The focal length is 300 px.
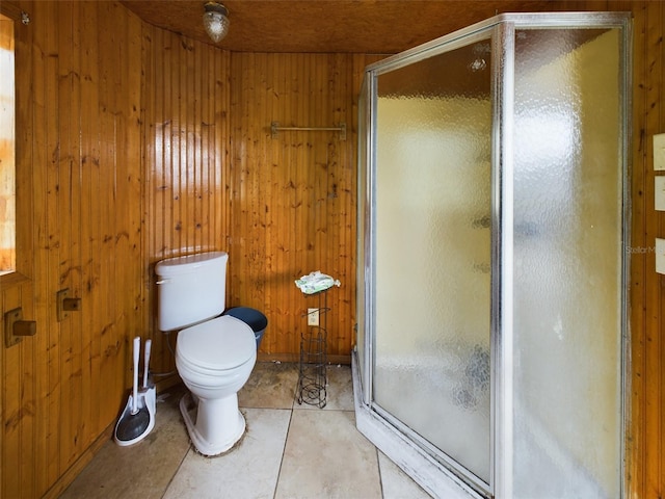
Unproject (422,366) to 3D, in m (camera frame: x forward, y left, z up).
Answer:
(1.35, -0.40, -0.52)

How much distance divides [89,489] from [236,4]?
2353mm

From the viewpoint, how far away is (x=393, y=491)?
1235 mm

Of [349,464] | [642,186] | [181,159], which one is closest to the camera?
[642,186]

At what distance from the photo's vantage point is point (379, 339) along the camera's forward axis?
1547mm

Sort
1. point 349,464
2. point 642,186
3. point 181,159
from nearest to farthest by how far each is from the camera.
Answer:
point 642,186, point 349,464, point 181,159

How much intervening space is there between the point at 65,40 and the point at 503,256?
1873mm

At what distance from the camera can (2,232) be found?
998 mm

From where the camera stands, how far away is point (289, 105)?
216 centimetres

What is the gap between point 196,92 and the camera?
1995mm

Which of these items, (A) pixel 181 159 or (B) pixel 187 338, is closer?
(B) pixel 187 338

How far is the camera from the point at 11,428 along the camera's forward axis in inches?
39.6

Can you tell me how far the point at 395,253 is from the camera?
1.45 meters

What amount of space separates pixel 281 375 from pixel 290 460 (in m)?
0.73

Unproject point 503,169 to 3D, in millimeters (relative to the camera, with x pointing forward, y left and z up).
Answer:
(1038, -584, 272)

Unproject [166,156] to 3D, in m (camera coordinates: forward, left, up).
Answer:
(1.87, 1.02, 0.57)

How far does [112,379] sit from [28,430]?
0.45m

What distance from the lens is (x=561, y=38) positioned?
1057mm

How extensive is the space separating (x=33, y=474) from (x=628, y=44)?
2595 mm

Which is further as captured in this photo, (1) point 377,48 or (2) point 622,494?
(1) point 377,48

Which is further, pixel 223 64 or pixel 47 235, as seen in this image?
pixel 223 64

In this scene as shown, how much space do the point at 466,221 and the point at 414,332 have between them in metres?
0.55

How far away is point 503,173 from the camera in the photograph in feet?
3.41
